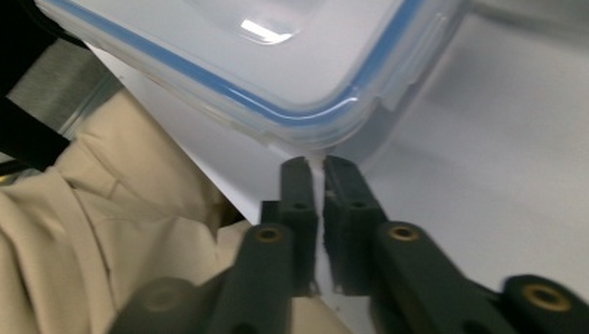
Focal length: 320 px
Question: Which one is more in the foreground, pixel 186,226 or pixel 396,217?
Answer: Pixel 396,217.

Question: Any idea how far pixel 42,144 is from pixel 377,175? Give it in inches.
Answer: About 17.5 in.

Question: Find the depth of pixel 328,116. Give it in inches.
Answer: About 4.2 in.

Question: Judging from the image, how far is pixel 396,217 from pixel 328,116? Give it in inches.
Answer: About 2.6 in.

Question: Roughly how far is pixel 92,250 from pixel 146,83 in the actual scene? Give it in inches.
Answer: About 6.7 in.

